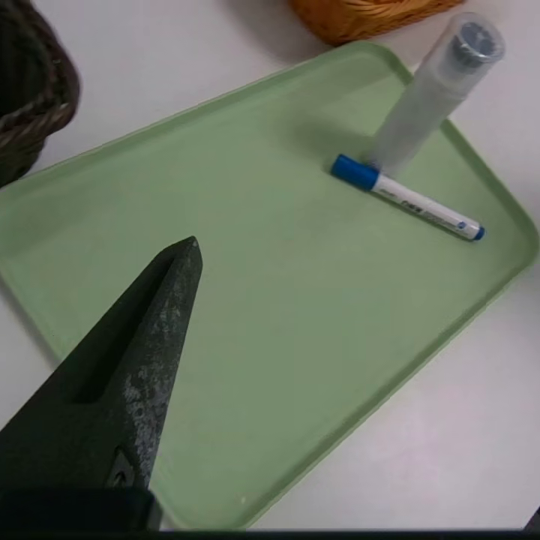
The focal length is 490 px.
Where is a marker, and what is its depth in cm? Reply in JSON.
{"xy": [350, 171], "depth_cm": 40.0}
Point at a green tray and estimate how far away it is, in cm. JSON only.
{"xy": [343, 287], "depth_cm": 37.6}
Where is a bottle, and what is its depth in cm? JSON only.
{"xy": [466, 51], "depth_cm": 29.3}
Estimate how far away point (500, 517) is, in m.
0.354
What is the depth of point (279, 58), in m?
0.439
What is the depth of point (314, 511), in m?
0.316
